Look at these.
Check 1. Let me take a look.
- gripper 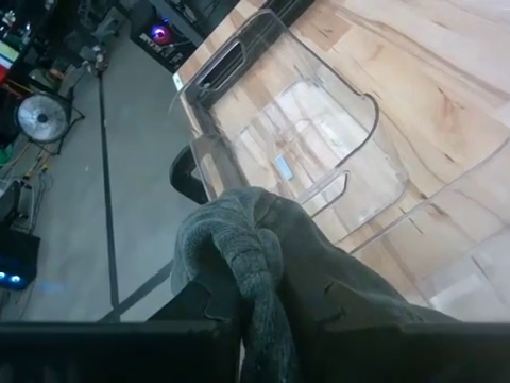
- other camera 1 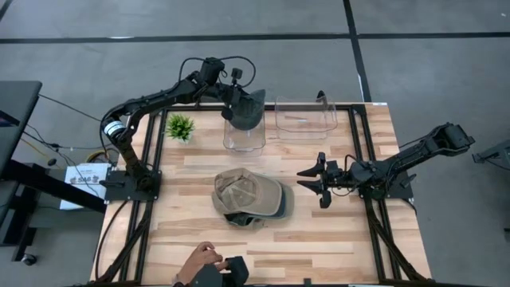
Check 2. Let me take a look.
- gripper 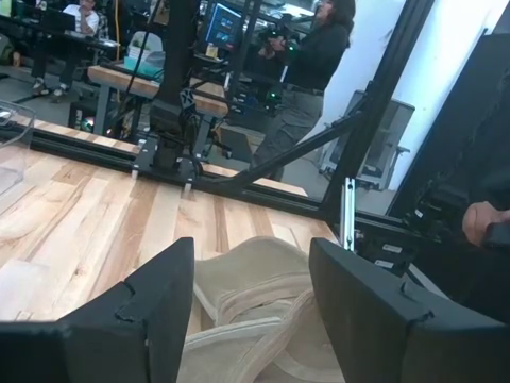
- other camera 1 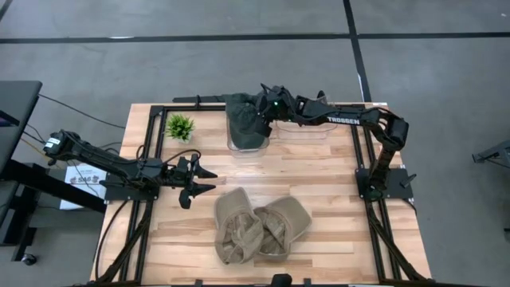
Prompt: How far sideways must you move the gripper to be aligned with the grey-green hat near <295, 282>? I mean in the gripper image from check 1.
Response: 0.6cm right

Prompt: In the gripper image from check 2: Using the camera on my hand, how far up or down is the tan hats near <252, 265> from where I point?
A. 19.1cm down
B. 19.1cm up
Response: A

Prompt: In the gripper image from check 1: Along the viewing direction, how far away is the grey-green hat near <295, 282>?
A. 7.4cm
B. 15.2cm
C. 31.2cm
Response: A

